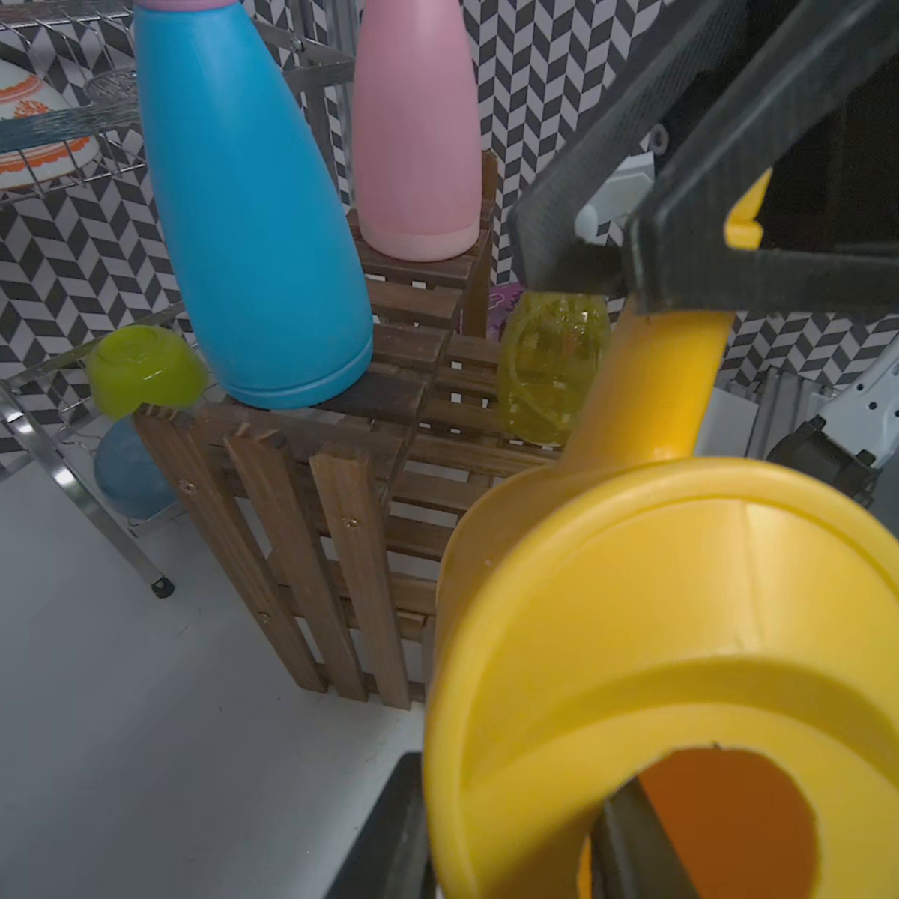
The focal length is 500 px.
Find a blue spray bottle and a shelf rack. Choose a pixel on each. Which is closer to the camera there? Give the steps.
Blue spray bottle: pixel (252, 233), depth ≈ 19.6 cm
Shelf rack: pixel (331, 498), depth ≈ 22.0 cm
Compare the depths: 19.6 < 22.0
Closer: blue spray bottle
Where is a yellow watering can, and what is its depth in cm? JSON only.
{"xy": [688, 623], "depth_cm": 7.3}
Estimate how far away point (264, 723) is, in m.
0.410
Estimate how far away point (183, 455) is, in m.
0.215
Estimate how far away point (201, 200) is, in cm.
18.9
